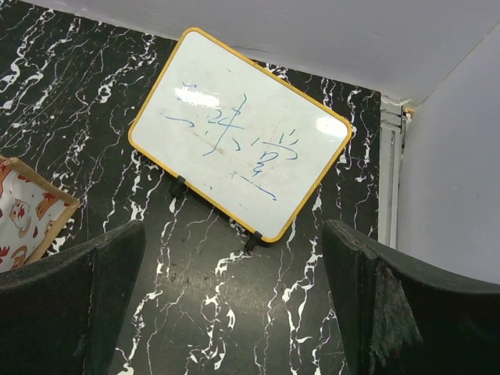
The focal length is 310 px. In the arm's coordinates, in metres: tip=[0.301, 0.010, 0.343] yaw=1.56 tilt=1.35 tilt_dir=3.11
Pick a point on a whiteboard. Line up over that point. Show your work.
Whiteboard: at (251, 142)
Where the gripper would land: (216, 304)
Offset right in the picture ≈ 0.041 m
Offset up in the picture ≈ 0.217 m
Picture right, in the arm's axes = (cos(yaw), sin(yaw)) = (cos(1.56), sin(1.56)) = (0.011, 1.000)
Picture up, in the arm's axes = (-sin(yaw), cos(yaw)) = (-1.000, 0.011)
Move = offset right * picture right + offset up * picture up = 0.041 * (0.011, 1.000) + 0.217 * (-1.000, 0.011) = (-0.217, 0.043) m
Target = tip + move = (0.301, 0.010) + (-0.217, 0.043) = (0.084, 0.053) m
Length of the move = sqrt((-0.217)^2 + 0.043^2) = 0.221 m
Lined up before the move (within 0.02 m)? 0.221 >= 0.02, so no
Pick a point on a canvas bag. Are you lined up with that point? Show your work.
Canvas bag: at (35, 208)
Where the gripper would land: (216, 304)
Offset right in the picture ≈ -0.243 m
Offset up in the picture ≈ 0.109 m
Picture right, in the arm's axes = (cos(yaw), sin(yaw)) = (cos(1.56), sin(1.56)) = (0.011, 1.000)
Picture up, in the arm's axes = (-sin(yaw), cos(yaw)) = (-1.000, 0.011)
Move = offset right * picture right + offset up * picture up = -0.243 * (0.011, 1.000) + 0.109 * (-1.000, 0.011) = (-0.112, -0.242) m
Target = tip + move = (0.301, 0.010) + (-0.112, -0.242) = (0.189, -0.232) m
Length of the move = sqrt((-0.112)^2 + (-0.242)^2) = 0.267 m
Lined up (within 0.02 m)? 0.267 >= 0.02, so no
